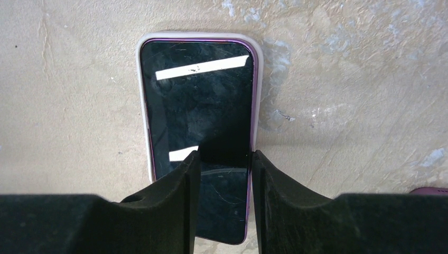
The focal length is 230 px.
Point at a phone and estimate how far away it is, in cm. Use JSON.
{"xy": [199, 68], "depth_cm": 13.4}
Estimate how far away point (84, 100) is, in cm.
16.7
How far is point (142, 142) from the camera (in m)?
0.175
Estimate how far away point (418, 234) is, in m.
0.031
